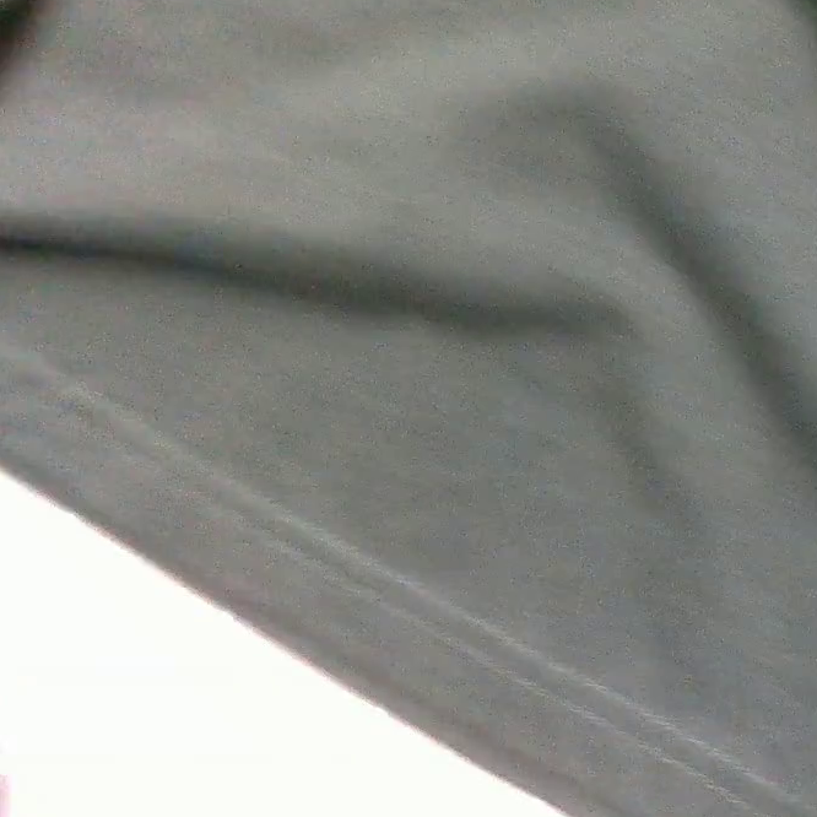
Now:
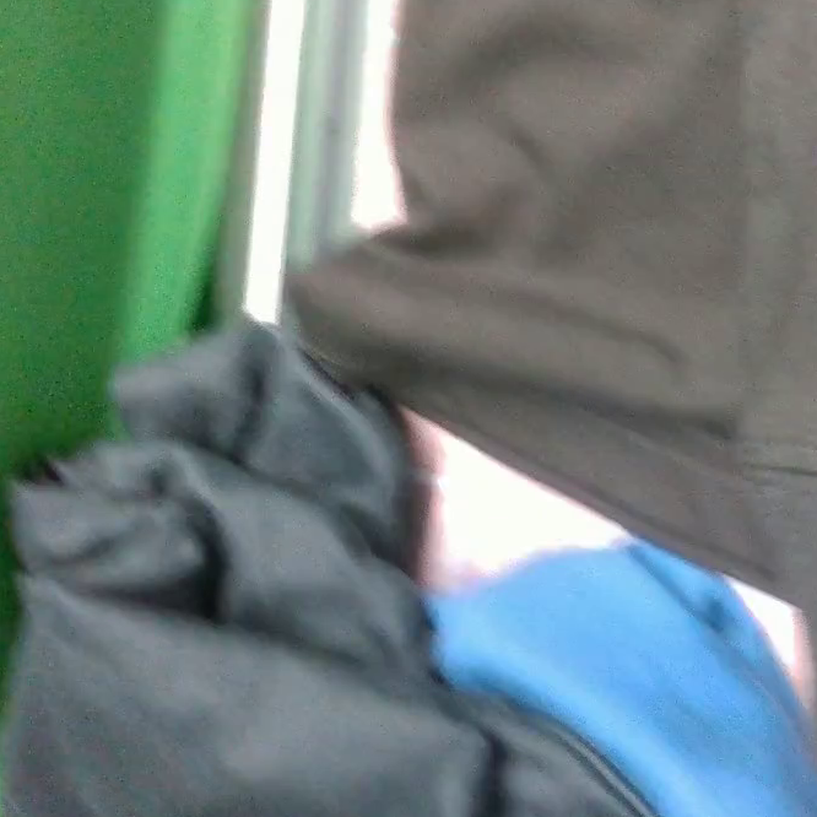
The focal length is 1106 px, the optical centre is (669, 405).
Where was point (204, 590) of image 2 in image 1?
out of view
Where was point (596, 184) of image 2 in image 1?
out of view
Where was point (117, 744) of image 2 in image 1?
out of view
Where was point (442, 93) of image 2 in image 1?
out of view
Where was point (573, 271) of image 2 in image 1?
out of view
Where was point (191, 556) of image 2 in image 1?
out of view
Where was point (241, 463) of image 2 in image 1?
out of view
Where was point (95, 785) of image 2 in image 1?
out of view
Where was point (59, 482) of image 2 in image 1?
out of view
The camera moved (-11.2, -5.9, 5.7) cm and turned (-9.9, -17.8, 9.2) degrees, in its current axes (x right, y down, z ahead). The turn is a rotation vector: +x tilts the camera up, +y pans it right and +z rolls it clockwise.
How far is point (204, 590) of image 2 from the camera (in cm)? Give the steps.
Match in image 1: out of view, so can't triangulate
Depth by eye ≈ 21.0 cm
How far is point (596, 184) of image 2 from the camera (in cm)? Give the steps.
Match in image 1: out of view, so can't triangulate
Depth by eye ≈ 20.6 cm
